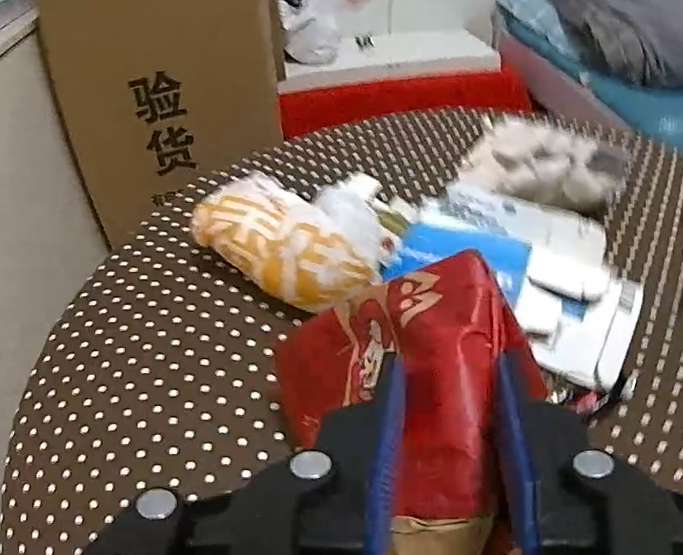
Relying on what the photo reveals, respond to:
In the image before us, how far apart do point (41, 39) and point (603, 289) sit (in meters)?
1.014

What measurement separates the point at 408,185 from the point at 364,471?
0.285 m

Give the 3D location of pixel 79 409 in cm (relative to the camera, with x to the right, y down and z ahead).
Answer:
(-14.1, 7.0, 23.8)

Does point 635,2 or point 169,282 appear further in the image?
point 635,2

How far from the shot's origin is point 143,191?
3.424ft

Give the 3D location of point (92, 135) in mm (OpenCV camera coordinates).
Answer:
(-526, -274, 931)

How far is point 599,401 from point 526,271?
0.070 meters

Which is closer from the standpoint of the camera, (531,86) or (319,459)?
(319,459)

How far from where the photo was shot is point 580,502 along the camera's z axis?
7.0cm

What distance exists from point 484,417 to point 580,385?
0.399ft

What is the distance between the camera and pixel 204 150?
1.011 m

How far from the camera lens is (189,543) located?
0.240 feet

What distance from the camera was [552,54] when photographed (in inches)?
50.94

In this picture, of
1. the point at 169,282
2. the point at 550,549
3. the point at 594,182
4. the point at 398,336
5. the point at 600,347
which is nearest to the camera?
the point at 550,549

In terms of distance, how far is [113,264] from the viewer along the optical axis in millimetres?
318

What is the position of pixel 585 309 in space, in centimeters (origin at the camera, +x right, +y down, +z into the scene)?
(10.9, 1.6, 21.2)

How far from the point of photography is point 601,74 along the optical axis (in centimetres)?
115.0

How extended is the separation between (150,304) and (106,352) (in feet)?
0.134

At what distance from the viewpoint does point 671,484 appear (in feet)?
0.570

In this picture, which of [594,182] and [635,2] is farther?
[635,2]

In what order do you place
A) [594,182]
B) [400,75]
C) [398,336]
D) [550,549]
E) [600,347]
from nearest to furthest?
[550,549] < [398,336] < [600,347] < [594,182] < [400,75]

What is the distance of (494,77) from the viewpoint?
136.0 cm

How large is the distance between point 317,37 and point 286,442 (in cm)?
134.5
